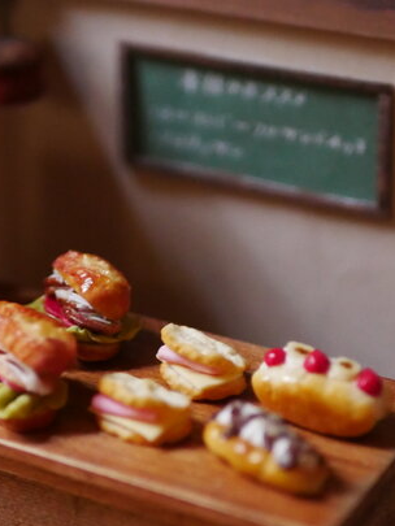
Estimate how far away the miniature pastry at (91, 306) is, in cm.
33.3
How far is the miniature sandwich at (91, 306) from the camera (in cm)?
33.3
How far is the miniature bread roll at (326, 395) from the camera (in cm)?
30.7
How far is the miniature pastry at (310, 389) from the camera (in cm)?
30.7
